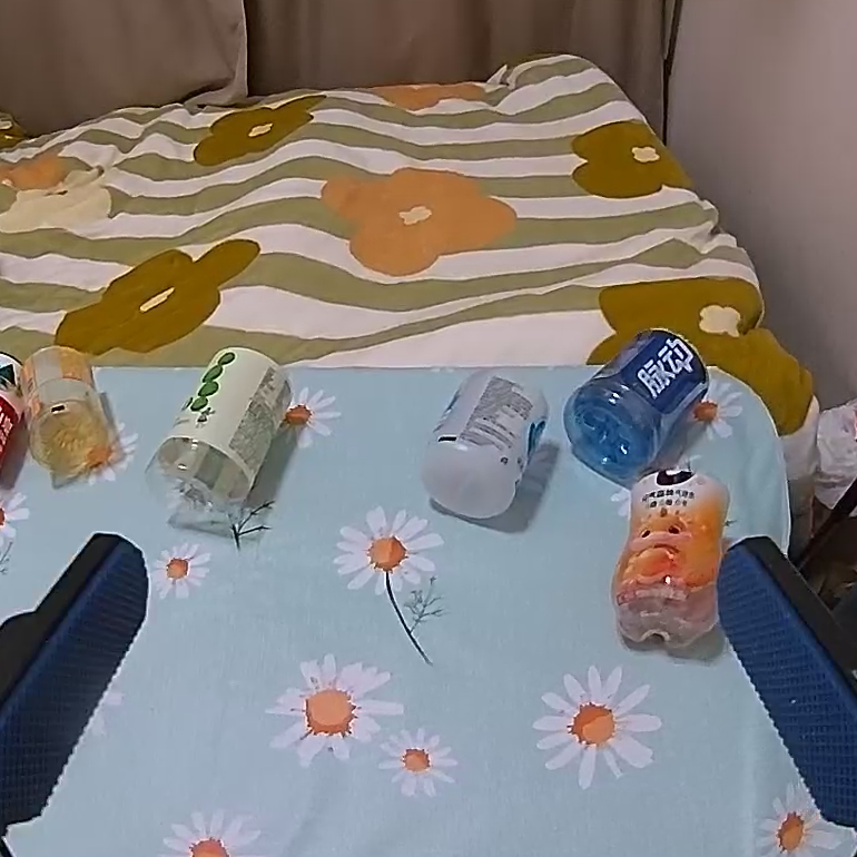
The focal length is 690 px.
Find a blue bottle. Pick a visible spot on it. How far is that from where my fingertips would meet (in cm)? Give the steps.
Where the fingertips would meet: at (432, 538), depth ≈ 12.9 cm
Blue bottle: at (637, 405), depth ≈ 39.1 cm
Forward = object depth - fingertip depth = 39.1 - 12.9 = 26.2 cm
Right of the fingertips ≈ 12.4 cm
Down from the fingertips ≈ -0.4 cm
Straight-line distance = sqrt(forward^2 + right^2 + down^2) = sqrt(26.2^2 + 12.4^2 + (-0.4)^2) = 29.0 cm
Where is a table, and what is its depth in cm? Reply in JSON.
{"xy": [314, 839], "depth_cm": 26.2}
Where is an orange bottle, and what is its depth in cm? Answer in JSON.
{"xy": [670, 555], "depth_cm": 31.3}
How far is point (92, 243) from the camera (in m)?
1.052
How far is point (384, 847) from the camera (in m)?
0.259
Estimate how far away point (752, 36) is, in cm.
101.9
